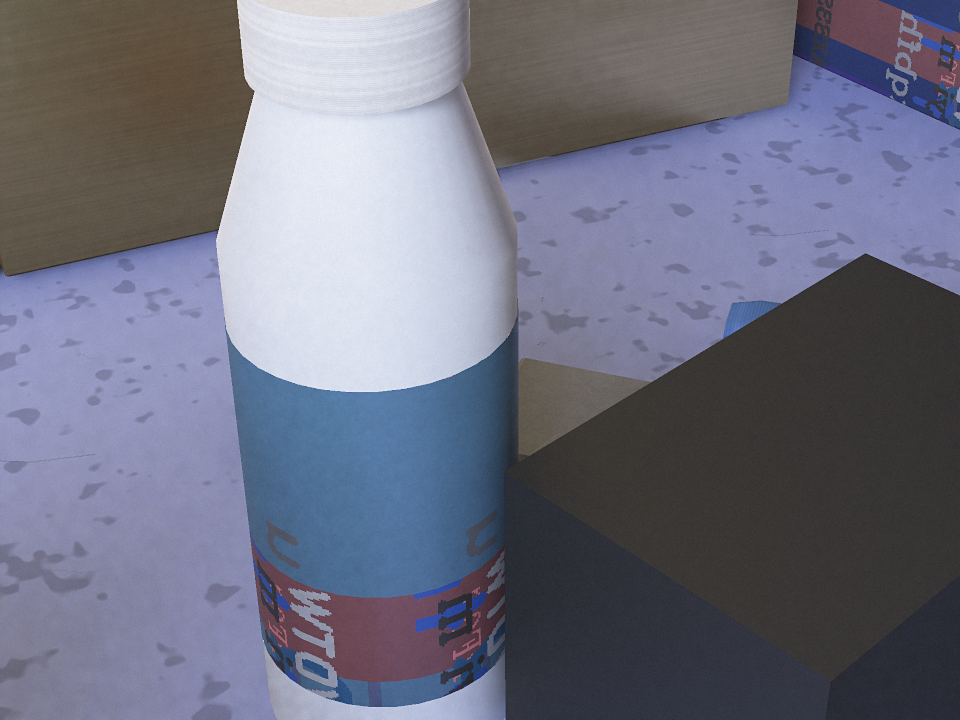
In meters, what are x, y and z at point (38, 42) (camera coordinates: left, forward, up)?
(0.096, 0.364, 0.069)

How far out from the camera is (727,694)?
0.718 ft

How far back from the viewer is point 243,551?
0.31 metres

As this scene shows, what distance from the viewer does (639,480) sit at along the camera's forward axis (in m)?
0.23

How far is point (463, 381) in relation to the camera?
231 mm

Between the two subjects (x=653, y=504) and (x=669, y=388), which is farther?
(x=669, y=388)

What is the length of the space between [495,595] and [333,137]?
0.08 metres

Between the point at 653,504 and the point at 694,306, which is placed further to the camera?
the point at 694,306

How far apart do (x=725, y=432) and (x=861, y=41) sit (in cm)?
25.5

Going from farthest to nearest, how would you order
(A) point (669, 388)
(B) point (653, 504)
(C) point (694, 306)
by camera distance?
(C) point (694, 306)
(A) point (669, 388)
(B) point (653, 504)

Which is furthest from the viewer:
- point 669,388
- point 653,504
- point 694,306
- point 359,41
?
point 694,306

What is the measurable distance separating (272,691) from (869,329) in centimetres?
11.3

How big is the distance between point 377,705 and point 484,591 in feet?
0.08

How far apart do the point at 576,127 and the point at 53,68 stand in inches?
5.36

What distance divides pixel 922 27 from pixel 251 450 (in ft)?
0.90

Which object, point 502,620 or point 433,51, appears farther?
point 502,620

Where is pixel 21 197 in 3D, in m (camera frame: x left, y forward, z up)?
(0.104, 0.381, 0.037)

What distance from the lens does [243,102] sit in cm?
39.1

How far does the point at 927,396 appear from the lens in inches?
9.85

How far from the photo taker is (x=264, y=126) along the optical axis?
218mm

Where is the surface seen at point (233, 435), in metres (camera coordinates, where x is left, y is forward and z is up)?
(0.051, 0.343, -0.015)

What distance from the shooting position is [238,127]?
39.4 centimetres

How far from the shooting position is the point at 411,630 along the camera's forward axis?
0.25m
